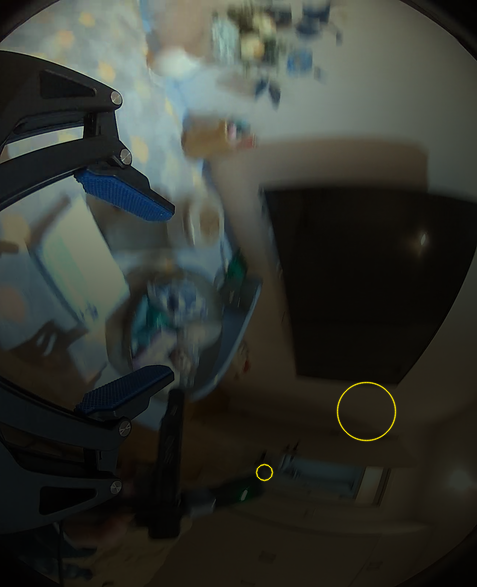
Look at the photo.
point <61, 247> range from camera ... 0.20 m
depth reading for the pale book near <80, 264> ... 0.23 m
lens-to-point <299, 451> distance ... 1.39 m
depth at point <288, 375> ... 1.35 m
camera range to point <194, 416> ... 1.91 m
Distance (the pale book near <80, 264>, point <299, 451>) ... 1.87 m
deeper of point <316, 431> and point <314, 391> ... point <316, 431>
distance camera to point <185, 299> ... 0.34 m
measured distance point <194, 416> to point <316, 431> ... 1.23 m
